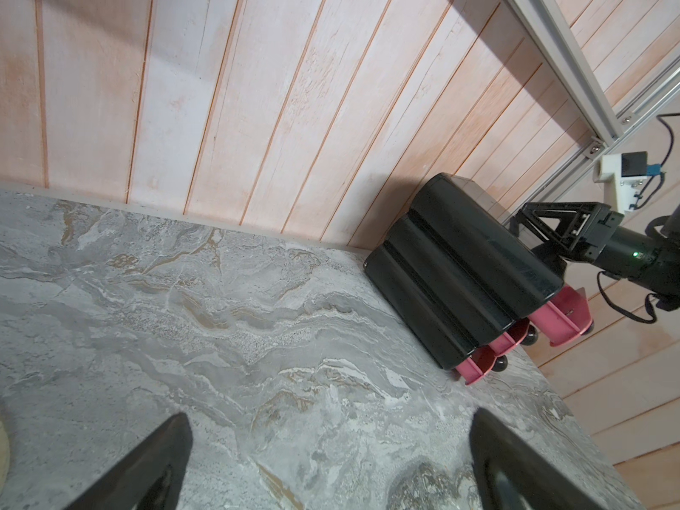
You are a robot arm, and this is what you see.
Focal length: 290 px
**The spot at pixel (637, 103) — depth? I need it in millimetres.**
Roughly 559 millimetres.

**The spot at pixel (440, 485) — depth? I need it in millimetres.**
Roughly 286 millimetres.

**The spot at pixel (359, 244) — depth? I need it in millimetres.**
Roughly 561 millimetres.

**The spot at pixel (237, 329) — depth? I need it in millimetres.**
Roughly 282 millimetres.

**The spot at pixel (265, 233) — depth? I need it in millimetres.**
Roughly 422 millimetres.

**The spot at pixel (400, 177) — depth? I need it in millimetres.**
Roughly 494 millimetres.

